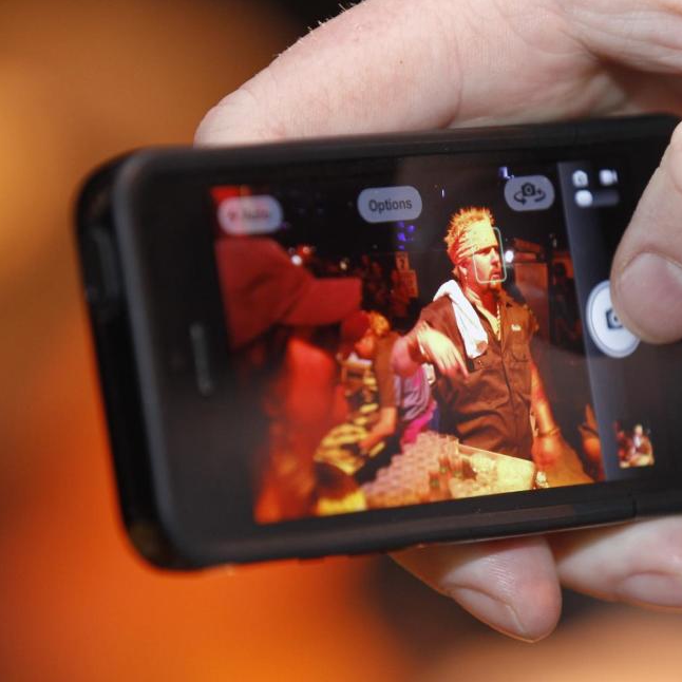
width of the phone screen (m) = 0.055
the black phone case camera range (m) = 0.232
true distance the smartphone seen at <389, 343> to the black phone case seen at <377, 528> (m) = 0.029
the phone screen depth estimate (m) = 0.242
